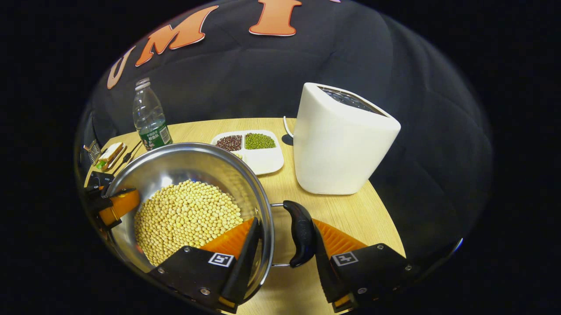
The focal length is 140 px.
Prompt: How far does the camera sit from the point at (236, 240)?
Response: About 3.7 in from the camera.

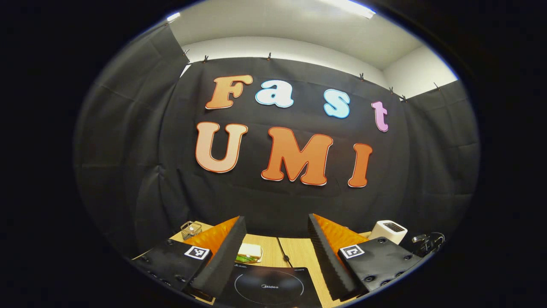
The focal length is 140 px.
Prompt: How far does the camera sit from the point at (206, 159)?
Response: About 27.6 in from the camera.

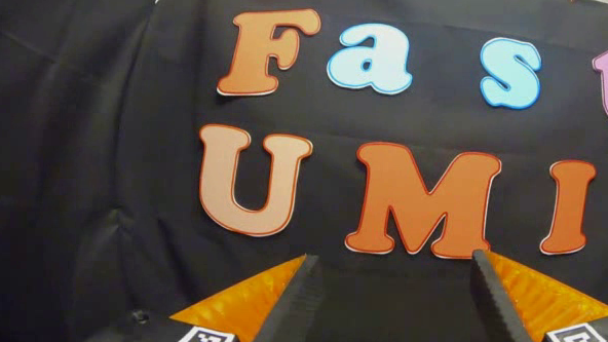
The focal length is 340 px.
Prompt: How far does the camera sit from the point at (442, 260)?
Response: About 28.4 in from the camera.

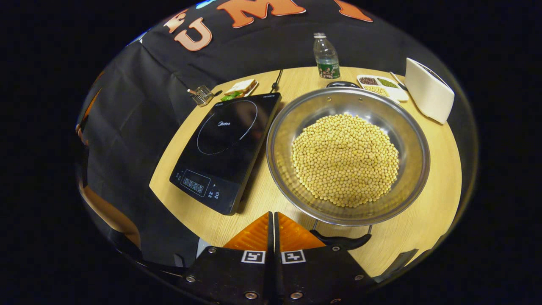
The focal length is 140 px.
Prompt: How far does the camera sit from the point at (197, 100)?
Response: About 21.1 in from the camera.

